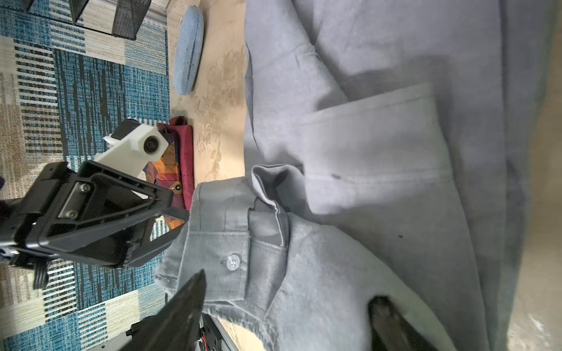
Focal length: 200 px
Which of the point at x=138, y=77 or the point at x=243, y=275 is the shorter distance from the camera?
The point at x=243, y=275.
Of the point at x=375, y=316 and the point at x=323, y=63, which lies nearer to the camera?
The point at x=375, y=316.
Depth estimate for the point at x=51, y=213, please. Answer in mm. No need to be exact. Don't use digits.
One hundred forty-two millimetres.
I'd like the distance from the camera to the point at x=152, y=174. Answer in mm. No need to be exact. Don't use digits.
Four hundred ninety-six millimetres.
